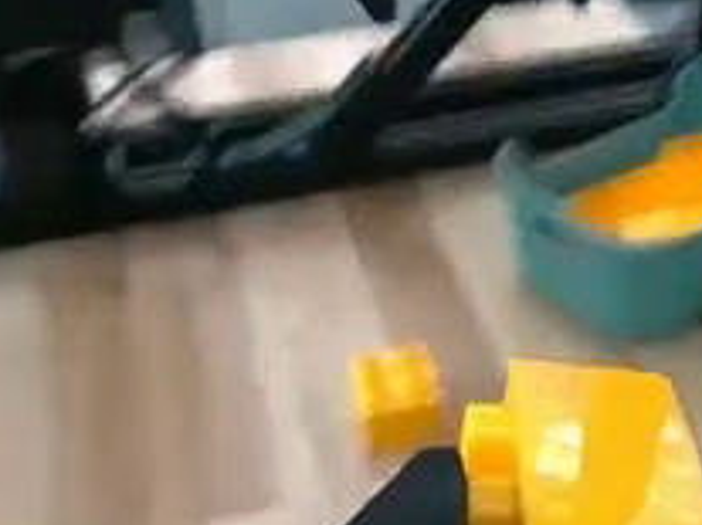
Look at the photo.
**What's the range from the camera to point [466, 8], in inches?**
21.0

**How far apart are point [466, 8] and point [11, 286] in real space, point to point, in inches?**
9.9

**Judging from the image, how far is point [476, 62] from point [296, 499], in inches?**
13.3

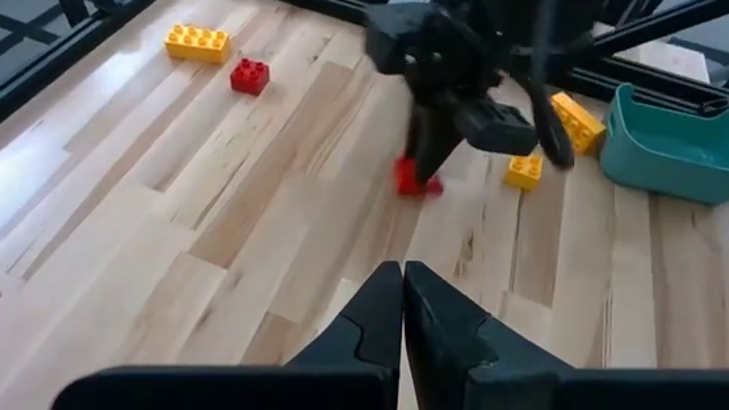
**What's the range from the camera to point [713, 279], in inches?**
15.5

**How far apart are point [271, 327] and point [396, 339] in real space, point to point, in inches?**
10.9

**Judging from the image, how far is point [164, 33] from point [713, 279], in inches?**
25.2

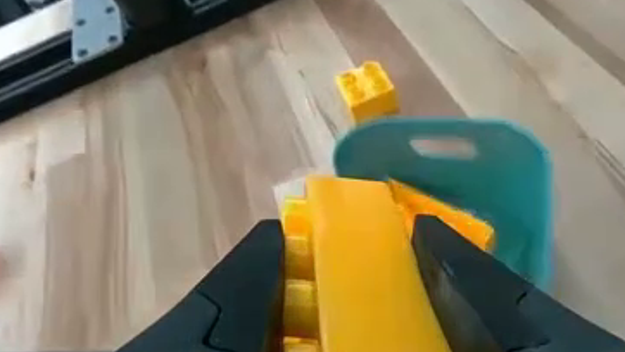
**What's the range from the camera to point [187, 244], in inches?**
13.9

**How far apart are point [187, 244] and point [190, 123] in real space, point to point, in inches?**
4.4

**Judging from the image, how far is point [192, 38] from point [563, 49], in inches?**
12.0

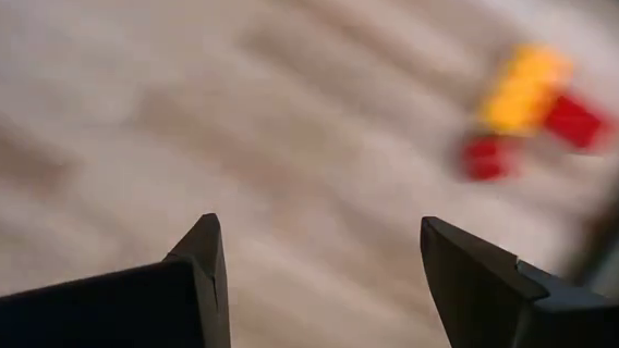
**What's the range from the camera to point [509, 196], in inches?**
11.3

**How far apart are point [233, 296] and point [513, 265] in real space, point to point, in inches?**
10.2

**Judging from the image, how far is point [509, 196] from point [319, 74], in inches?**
7.3

